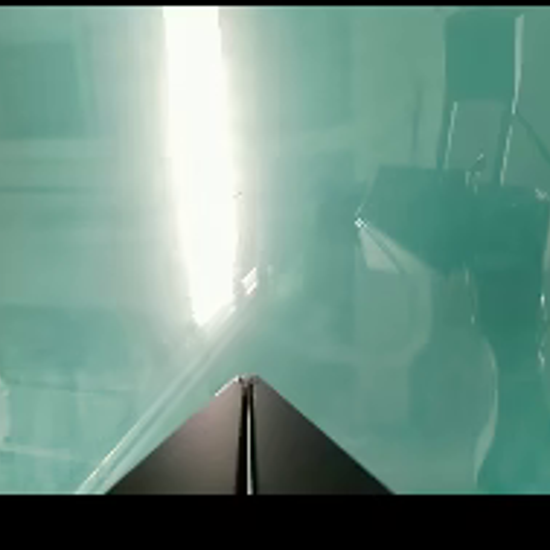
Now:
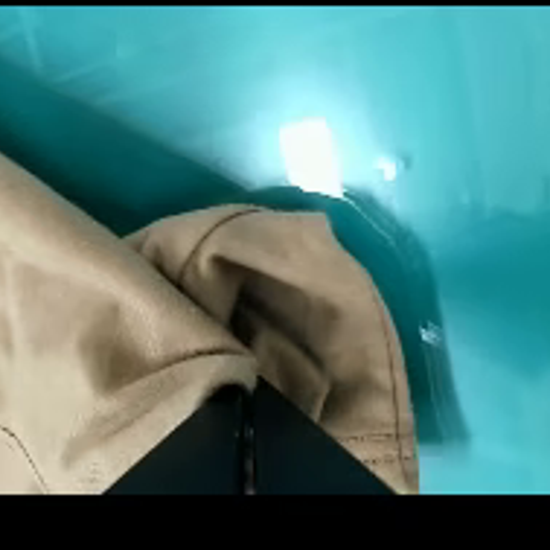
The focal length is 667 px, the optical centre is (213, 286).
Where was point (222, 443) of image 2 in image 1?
on the gripper
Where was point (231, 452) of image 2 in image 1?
on the gripper
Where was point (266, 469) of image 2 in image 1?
on the gripper
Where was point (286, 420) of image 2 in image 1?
on the gripper
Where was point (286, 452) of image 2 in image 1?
on the gripper
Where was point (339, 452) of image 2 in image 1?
on the gripper
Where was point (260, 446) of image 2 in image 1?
on the gripper
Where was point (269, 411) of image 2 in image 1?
on the gripper
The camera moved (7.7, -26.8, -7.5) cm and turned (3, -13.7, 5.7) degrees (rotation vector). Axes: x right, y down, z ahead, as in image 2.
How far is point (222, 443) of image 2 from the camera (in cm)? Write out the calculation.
Same point in image 1: it moves with the camera, so can't triangulate
Depth by eye ≈ 12.6 cm
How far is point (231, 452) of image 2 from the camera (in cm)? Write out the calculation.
Same point in image 1: it moves with the camera, so can't triangulate
Depth by eye ≈ 12.3 cm
